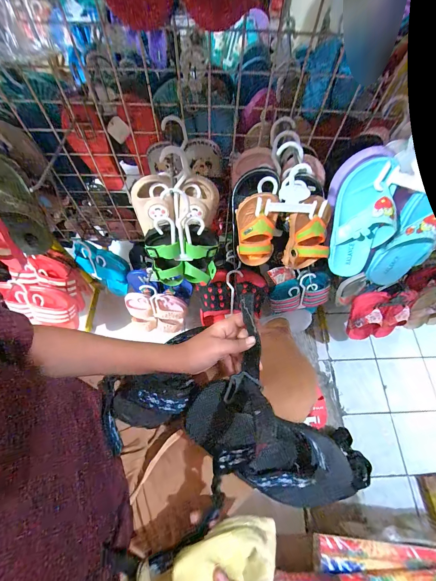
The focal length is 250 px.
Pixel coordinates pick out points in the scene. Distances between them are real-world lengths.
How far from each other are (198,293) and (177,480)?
0.49 metres

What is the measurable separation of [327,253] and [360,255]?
5.3 centimetres

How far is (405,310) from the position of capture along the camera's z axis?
77.2cm

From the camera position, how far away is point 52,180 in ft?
1.99

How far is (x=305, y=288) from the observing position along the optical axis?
0.79 metres

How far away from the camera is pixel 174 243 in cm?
47.3

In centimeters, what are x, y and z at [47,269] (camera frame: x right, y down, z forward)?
(-53.7, -6.6, 79.0)

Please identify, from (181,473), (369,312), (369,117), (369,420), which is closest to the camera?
(181,473)

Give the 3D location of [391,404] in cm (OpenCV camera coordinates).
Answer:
(69.3, 45.6, 100.1)

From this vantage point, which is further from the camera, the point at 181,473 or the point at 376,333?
the point at 376,333

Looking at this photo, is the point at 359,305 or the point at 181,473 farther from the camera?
the point at 359,305

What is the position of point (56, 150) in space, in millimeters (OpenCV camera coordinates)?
(-346, -300, 537)

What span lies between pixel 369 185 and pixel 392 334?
94.7 cm

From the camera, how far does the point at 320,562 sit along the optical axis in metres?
0.47

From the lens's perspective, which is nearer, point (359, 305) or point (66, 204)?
point (66, 204)

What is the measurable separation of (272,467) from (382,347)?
0.99m

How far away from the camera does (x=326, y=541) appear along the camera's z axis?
1.596 ft

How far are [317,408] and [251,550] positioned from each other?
749 millimetres

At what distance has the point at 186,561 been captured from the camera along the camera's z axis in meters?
0.24

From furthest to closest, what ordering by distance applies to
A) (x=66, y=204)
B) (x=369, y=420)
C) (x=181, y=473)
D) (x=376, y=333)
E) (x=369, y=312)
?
(x=369, y=420)
(x=376, y=333)
(x=369, y=312)
(x=66, y=204)
(x=181, y=473)

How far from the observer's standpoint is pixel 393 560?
1.639 feet

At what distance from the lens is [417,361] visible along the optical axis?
1.06 metres

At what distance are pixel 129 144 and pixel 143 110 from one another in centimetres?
7.2
